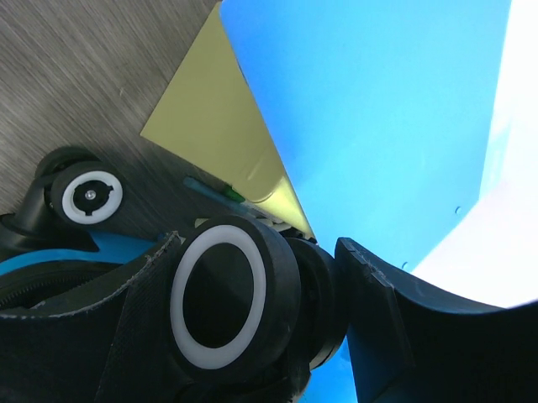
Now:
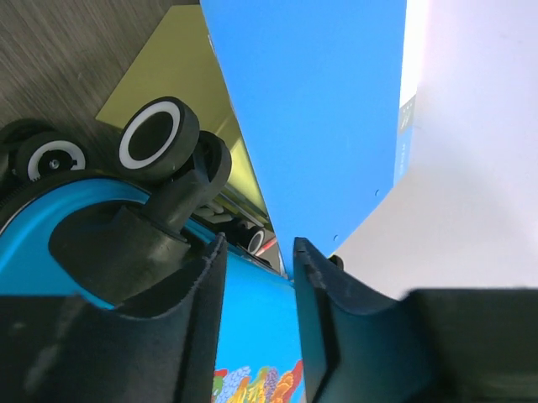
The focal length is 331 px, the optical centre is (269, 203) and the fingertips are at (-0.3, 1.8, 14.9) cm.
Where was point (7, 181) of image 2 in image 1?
[45, 216]
